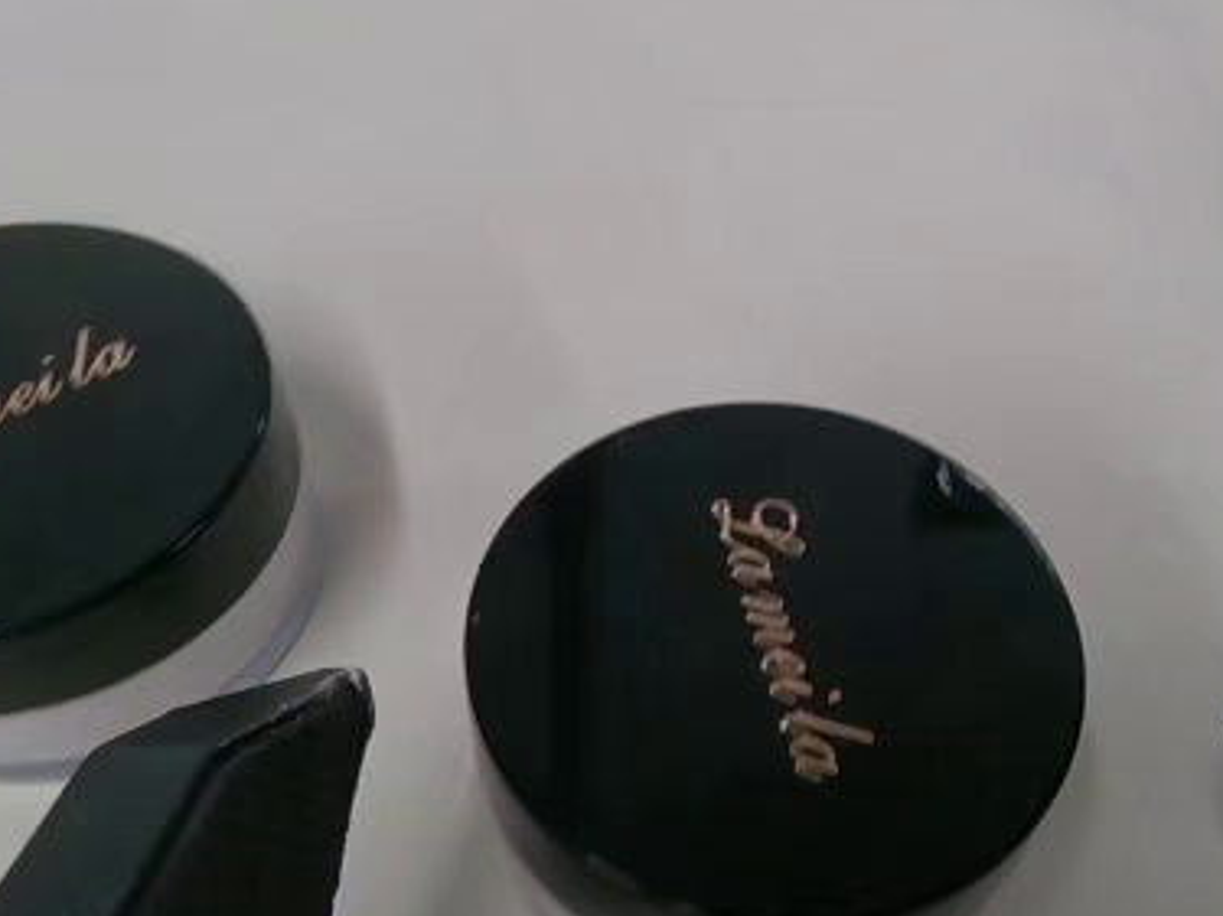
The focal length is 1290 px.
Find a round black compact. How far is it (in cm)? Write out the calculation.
Pixel: (771, 650)
Edge pixels: (490, 784), (1071, 608)
Span in the image = sqrt((1071 - 490)**2 + (784 - 608)**2) = 607 px
Actual span ~ 4.9 cm
Depth = focal length * actual span / span in the image = 1290 * 4.9 / 607 = 10.4 cm
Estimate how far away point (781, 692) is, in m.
0.101
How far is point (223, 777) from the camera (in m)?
0.073
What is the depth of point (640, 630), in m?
0.103
